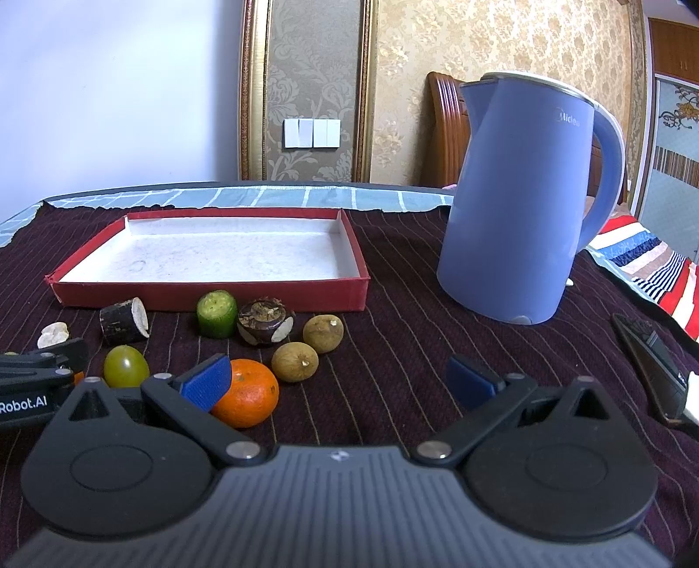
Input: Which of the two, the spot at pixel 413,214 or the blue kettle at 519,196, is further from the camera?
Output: Of the spot at pixel 413,214 and the blue kettle at 519,196, the more remote from the camera is the spot at pixel 413,214.
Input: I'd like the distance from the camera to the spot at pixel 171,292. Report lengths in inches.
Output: The distance between the lens and the spot at pixel 171,292 is 9.9 in.
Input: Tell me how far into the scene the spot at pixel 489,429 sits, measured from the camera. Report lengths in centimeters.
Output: The spot at pixel 489,429 is at a depth of 6.1 cm.
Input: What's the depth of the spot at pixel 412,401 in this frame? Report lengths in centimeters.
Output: The spot at pixel 412,401 is at a depth of 20.0 cm.
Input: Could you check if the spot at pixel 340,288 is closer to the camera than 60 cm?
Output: Yes
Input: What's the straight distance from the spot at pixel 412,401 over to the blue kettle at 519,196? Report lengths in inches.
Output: A string stretched from the spot at pixel 412,401 to the blue kettle at 519,196 would measure 7.4 in.
